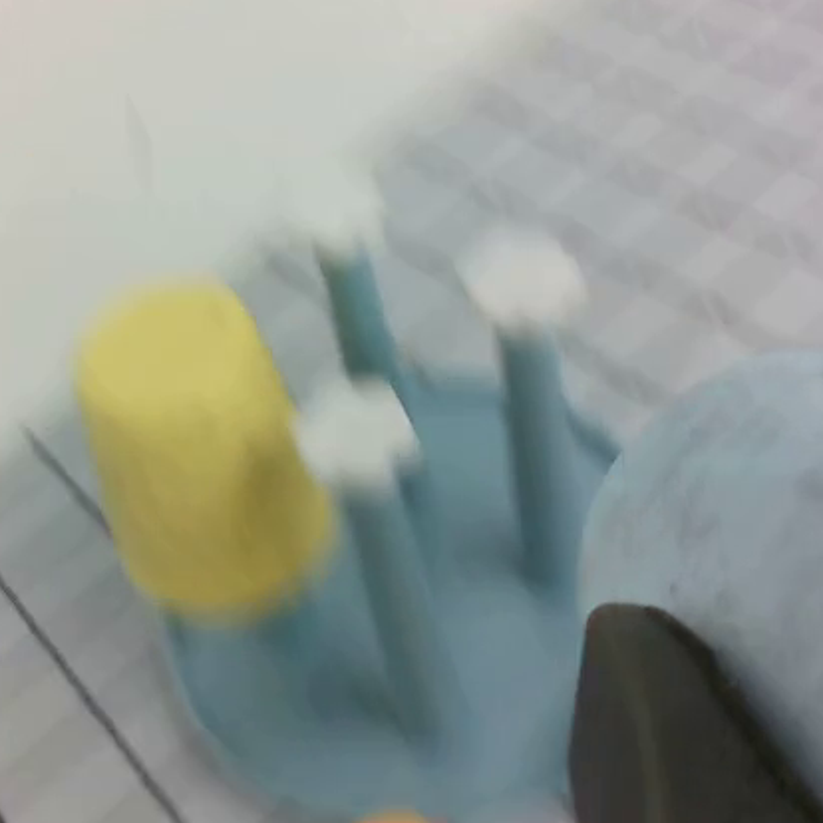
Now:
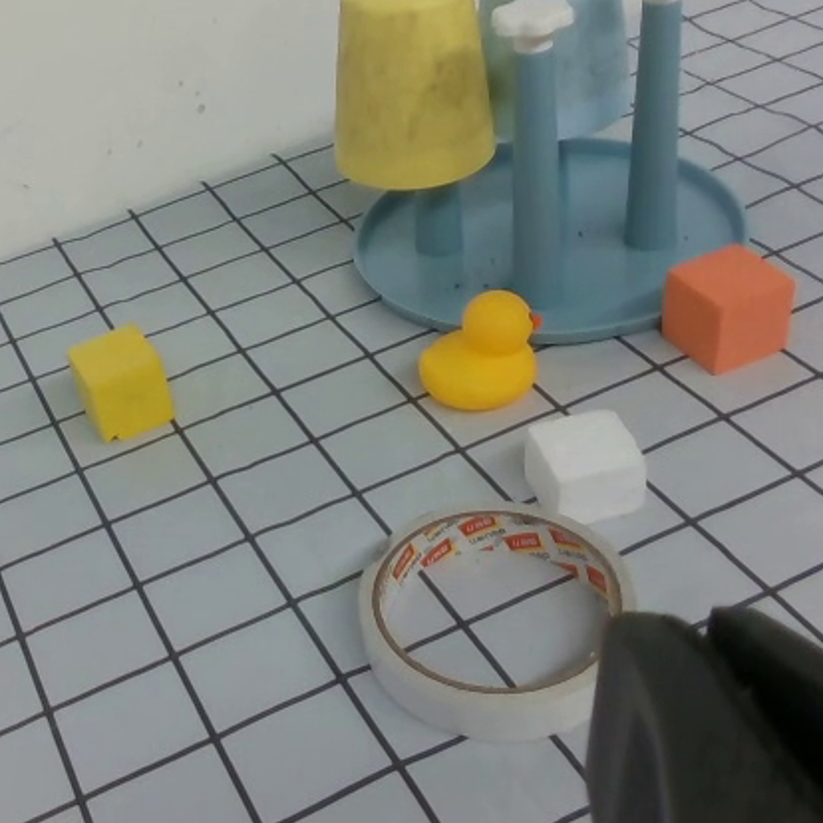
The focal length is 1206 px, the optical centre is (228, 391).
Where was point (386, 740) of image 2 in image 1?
out of view
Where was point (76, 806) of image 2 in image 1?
out of view
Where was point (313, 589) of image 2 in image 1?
out of view
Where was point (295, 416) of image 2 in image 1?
out of view
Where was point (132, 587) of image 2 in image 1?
out of view
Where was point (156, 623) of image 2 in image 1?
out of view
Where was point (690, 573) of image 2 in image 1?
out of view
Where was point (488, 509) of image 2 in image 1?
out of view
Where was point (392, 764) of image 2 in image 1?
out of view
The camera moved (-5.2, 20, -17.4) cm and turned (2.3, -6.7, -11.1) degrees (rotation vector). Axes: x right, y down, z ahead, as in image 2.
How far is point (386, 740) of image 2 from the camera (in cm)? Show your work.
Same point in image 1: out of view, so can't triangulate
Estimated depth: about 39.5 cm
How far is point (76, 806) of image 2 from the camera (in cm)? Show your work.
Same point in image 1: out of view, so can't triangulate
Estimated depth: about 39.5 cm
